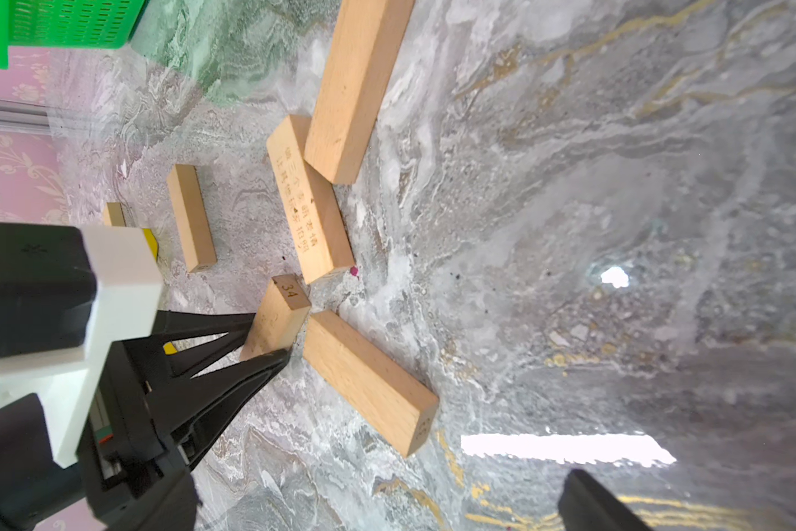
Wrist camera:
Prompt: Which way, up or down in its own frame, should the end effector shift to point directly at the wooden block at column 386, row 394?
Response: down

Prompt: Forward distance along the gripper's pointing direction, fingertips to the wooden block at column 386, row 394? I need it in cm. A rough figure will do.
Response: about 6 centimetres

